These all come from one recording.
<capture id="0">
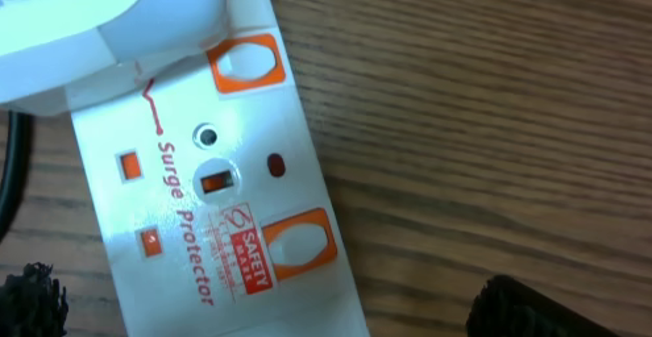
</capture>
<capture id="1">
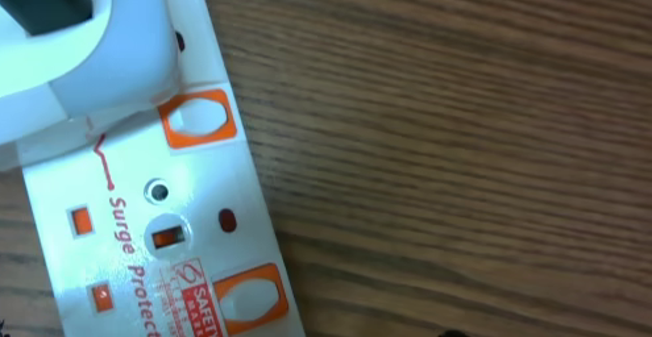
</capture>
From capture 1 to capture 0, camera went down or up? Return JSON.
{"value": "down"}

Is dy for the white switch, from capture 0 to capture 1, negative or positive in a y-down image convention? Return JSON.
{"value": "positive"}

